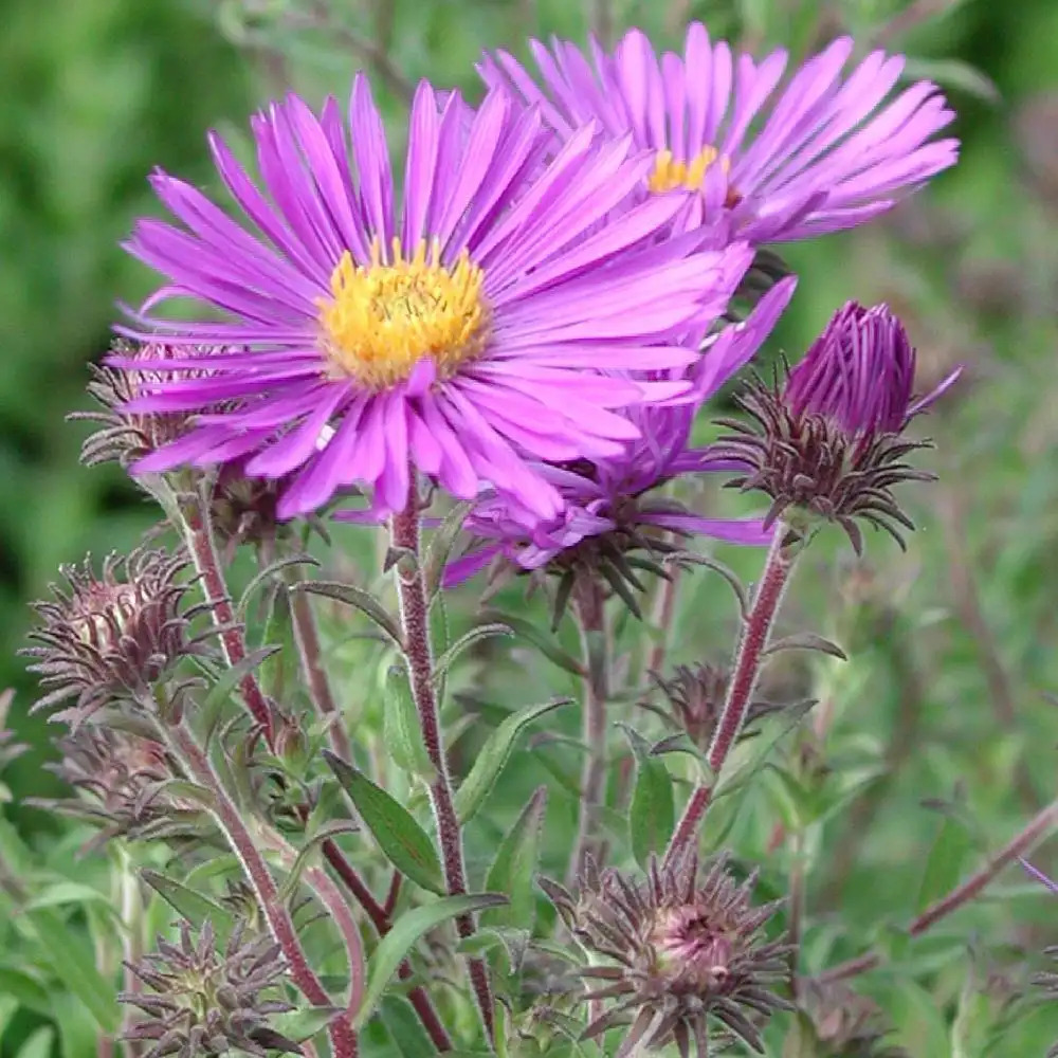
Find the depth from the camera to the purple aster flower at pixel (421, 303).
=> Somewhere near 6.9 in.
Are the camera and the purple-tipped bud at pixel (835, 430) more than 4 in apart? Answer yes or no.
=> yes
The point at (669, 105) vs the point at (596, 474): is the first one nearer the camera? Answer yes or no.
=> no
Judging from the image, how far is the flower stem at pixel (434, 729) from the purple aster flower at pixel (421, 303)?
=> I'd say 1.3 in.
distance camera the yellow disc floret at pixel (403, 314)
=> Looks like 6.8 in.
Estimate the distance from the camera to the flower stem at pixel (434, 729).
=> About 6.2 in.
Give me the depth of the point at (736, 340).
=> Somewhere near 6.3 in.
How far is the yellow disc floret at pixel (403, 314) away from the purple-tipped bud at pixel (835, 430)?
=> That's roughly 1.4 in.
